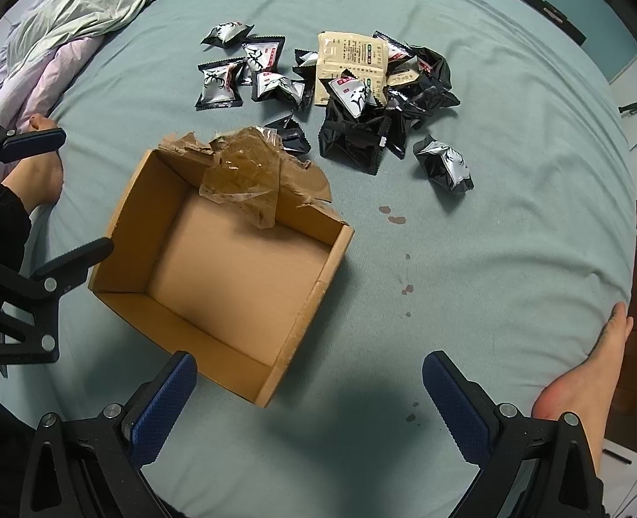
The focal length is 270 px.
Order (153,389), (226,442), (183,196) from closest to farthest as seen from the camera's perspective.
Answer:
1. (153,389)
2. (226,442)
3. (183,196)

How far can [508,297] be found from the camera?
0.204m

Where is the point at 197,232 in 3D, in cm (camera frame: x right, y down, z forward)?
(-11.2, -2.5, 23.8)

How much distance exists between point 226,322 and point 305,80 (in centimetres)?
25.3

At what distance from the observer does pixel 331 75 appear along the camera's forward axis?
0.227 meters

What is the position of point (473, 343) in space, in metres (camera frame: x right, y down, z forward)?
(0.135, 0.072, 0.203)

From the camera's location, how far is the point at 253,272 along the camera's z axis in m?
0.226

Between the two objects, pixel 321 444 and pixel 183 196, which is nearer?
pixel 321 444

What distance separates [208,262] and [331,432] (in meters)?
0.186

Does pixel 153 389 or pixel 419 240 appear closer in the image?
pixel 153 389

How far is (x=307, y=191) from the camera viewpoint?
6.77 inches

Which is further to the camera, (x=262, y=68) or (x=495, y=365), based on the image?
(x=262, y=68)

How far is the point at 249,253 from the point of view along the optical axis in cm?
22.9

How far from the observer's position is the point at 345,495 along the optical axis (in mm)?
191

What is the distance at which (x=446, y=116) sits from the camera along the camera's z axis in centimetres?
23.8

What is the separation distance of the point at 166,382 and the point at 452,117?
0.317 metres

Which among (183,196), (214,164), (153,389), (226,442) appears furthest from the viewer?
(183,196)

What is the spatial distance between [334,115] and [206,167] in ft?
0.392

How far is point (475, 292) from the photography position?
207 millimetres

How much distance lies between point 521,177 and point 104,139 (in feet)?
1.785

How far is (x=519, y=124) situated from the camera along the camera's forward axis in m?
0.230

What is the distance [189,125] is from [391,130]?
0.224m

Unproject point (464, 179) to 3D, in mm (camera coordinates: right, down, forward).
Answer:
(131, -72, 212)
